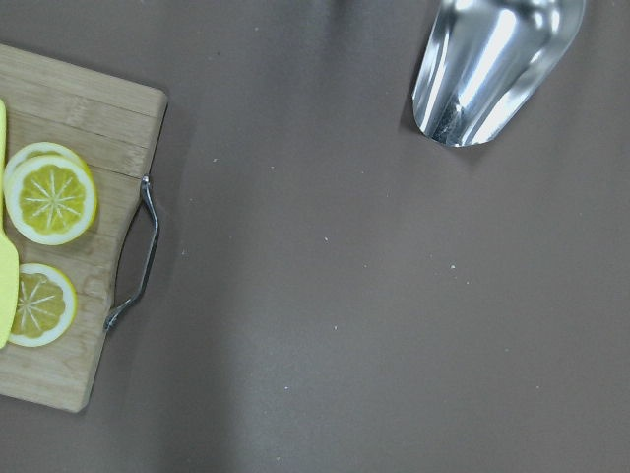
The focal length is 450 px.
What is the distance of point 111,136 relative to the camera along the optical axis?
12.66 inches

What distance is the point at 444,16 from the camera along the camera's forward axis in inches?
13.13

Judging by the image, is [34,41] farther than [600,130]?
No

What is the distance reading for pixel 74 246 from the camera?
0.321 m

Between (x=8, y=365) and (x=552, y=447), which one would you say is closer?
(x=8, y=365)

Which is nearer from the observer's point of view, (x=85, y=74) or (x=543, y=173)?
(x=85, y=74)

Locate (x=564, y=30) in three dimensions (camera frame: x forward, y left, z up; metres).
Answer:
(0.328, -0.180, 0.148)

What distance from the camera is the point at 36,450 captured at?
0.341m

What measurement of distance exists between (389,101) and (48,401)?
33.5cm

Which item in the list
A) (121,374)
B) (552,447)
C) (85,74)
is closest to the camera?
(85,74)

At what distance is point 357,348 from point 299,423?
74 mm

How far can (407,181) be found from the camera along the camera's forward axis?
0.355 metres

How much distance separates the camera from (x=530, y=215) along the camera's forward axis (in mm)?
363

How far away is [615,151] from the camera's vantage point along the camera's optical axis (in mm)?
366

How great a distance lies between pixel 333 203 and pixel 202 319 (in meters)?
0.134

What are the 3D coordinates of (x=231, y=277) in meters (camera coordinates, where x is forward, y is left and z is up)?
(0.348, 0.064, -0.032)

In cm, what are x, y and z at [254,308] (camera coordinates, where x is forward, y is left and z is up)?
(35.0, 4.7, -5.7)

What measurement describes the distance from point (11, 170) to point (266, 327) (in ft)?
0.685

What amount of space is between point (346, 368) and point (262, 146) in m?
0.183

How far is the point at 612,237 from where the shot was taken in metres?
0.369

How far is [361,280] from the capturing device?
0.355 metres

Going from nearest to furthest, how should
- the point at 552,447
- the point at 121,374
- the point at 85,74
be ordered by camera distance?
1. the point at 85,74
2. the point at 121,374
3. the point at 552,447

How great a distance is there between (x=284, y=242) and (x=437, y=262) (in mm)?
121
